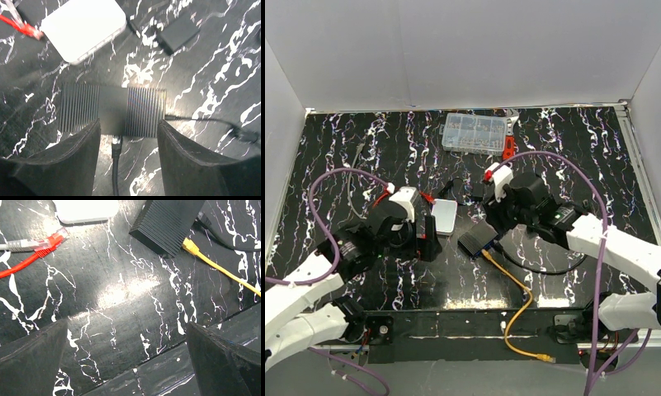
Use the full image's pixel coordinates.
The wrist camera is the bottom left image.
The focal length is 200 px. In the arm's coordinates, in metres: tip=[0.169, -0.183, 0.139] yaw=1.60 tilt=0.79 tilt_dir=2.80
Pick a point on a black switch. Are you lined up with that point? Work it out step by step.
Black switch: pixel (167, 217)
Where the gripper would land if lowered vertically: (93, 301)
Error right in the picture ~ 0.095 m
Error up in the picture ~ 0.108 m
Picture right, in the arm's axes = (cos(yaw), sin(yaw)) = (cos(1.60), sin(1.60)) = (-0.029, 1.000)
Picture up, in the arm's axes = (-sin(yaw), cos(yaw)) = (-1.000, -0.029)
Move = error right * picture right + error up * picture up = 0.095 * (-0.029, 1.000) + 0.108 * (-1.000, -0.029) = (-0.111, 0.092) m
New position = tip + move = (0.169, -0.183) + (-0.111, 0.092) = (0.058, -0.091) m
Length of the move = sqrt((-0.111)**2 + 0.092**2) = 0.144 m
Lined up (within 0.02 m)? 0.144 >= 0.02, so no
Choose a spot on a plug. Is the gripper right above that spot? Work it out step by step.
Plug: pixel (189, 246)
Where the gripper would land if lowered vertically: (93, 301)
Error right in the picture ~ 0.136 m
Error up in the picture ~ 0.075 m
Picture right, in the arm's axes = (cos(yaw), sin(yaw)) = (cos(1.60), sin(1.60)) = (-0.029, 1.000)
Picture up, in the arm's axes = (-sin(yaw), cos(yaw)) = (-1.000, -0.029)
Move = error right * picture right + error up * picture up = 0.136 * (-0.029, 1.000) + 0.075 * (-1.000, -0.029) = (-0.079, 0.134) m
New position = tip + move = (0.169, -0.183) + (-0.079, 0.134) = (0.090, -0.049) m
Length of the move = sqrt((-0.079)**2 + 0.134**2) = 0.156 m
Lined up (within 0.02 m)? 0.156 >= 0.02, so no
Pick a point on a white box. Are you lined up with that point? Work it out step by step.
White box: pixel (84, 204)
Where the gripper would land if lowered vertically: (93, 301)
Error right in the picture ~ -0.012 m
Error up in the picture ~ 0.114 m
Picture right, in the arm's axes = (cos(yaw), sin(yaw)) = (cos(1.60), sin(1.60)) = (-0.029, 1.000)
Picture up, in the arm's axes = (-sin(yaw), cos(yaw)) = (-1.000, -0.029)
Move = error right * picture right + error up * picture up = -0.012 * (-0.029, 1.000) + 0.114 * (-1.000, -0.029) = (-0.114, -0.015) m
New position = tip + move = (0.169, -0.183) + (-0.114, -0.015) = (0.055, -0.198) m
Length of the move = sqrt((-0.114)**2 + (-0.015)**2) = 0.115 m
Lined up (within 0.02 m)? 0.115 >= 0.02, so no
